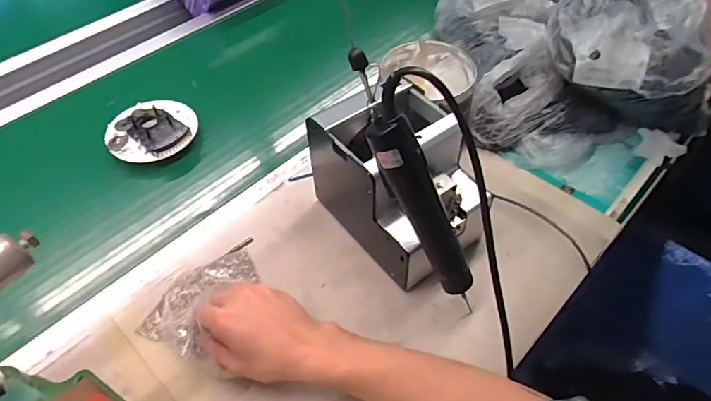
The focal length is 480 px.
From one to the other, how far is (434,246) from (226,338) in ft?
0.691

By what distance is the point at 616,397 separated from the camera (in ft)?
2.731

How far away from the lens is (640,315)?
81.1cm

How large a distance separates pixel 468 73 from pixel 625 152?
25.5 centimetres

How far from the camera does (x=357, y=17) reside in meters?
1.137

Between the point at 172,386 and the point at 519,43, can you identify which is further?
the point at 519,43

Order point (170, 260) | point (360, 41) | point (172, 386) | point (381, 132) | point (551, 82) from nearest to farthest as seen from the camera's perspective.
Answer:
point (381, 132), point (172, 386), point (170, 260), point (551, 82), point (360, 41)

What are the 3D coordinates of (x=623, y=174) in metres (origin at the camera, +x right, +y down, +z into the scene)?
(0.369, -0.035, 0.664)

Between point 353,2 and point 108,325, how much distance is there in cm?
94.1

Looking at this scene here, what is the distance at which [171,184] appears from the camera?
0.675 metres

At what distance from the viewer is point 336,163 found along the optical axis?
505mm

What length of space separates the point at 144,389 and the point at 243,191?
0.267m

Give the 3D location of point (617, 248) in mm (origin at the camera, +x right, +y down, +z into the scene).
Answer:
(442, 80, 813)

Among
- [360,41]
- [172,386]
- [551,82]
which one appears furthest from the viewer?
[360,41]

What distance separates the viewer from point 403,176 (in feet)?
1.407

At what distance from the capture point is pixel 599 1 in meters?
0.637

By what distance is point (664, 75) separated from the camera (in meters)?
0.580

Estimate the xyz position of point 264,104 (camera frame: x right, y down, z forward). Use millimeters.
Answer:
(-145, -151, 763)

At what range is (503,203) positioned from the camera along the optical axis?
1.980 feet

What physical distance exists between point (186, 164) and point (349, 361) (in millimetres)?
414

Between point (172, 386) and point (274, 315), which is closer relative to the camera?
point (274, 315)

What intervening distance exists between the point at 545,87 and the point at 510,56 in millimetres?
65

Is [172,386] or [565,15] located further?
[565,15]
